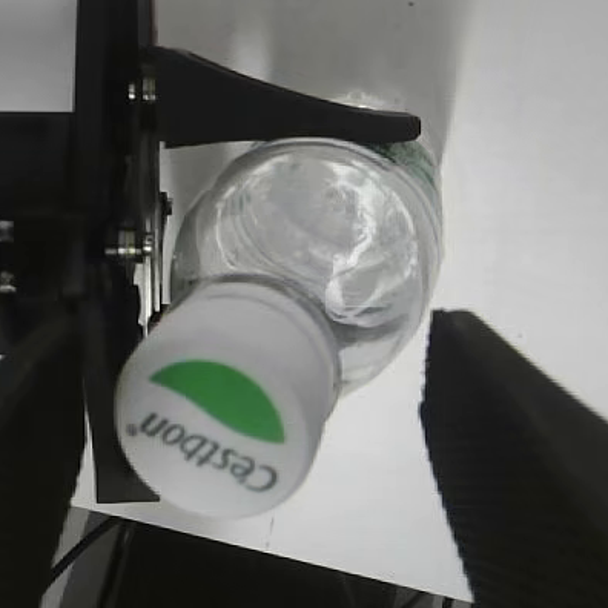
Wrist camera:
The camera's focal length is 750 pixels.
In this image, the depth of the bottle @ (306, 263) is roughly 17.3 centimeters.
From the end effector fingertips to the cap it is 1.0 centimeters.
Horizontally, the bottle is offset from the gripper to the right.
